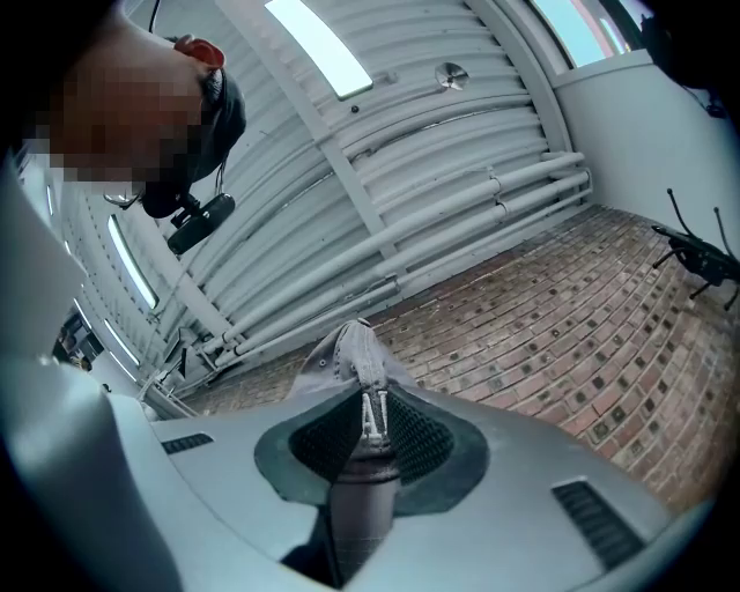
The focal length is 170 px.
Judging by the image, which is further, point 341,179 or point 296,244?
point 296,244

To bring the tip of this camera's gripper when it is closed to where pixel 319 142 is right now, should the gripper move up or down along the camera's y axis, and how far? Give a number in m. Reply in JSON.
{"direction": "up", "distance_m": 0.999}

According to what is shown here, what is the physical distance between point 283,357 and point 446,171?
1988 mm

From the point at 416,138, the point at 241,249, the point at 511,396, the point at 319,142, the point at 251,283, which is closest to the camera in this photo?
the point at 511,396

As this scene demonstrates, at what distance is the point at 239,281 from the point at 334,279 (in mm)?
1003

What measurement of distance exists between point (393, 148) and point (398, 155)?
6.0 centimetres

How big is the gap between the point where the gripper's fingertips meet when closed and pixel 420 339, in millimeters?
774

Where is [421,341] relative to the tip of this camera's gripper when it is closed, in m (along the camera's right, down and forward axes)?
(0.242, 0.162, 0.708)

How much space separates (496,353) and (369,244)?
81.6cm

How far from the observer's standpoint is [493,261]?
3.317 ft

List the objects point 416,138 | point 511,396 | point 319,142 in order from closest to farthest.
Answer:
point 511,396
point 319,142
point 416,138

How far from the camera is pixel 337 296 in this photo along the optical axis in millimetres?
1108

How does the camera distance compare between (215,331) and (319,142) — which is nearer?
(319,142)

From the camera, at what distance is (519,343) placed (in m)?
0.536

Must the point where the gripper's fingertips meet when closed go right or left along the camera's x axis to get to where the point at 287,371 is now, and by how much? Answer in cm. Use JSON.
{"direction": "left", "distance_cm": 61.9}

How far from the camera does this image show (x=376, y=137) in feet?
3.145

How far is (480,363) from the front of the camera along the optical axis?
57.2cm

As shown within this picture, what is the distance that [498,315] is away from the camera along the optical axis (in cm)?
69.1

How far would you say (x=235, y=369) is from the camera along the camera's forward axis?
1618 mm

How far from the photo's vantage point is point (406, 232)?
96.4 centimetres

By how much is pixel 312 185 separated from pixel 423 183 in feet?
2.684

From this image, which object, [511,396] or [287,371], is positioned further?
[287,371]

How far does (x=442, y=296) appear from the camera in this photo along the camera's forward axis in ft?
3.306

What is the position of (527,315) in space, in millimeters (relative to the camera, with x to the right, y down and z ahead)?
(665, 76, 602)

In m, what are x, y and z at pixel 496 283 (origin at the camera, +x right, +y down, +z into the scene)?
(0.684, -0.075, 0.845)

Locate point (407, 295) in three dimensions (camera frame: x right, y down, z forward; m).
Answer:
(0.240, -0.014, 1.187)

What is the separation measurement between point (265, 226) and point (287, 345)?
3.284ft
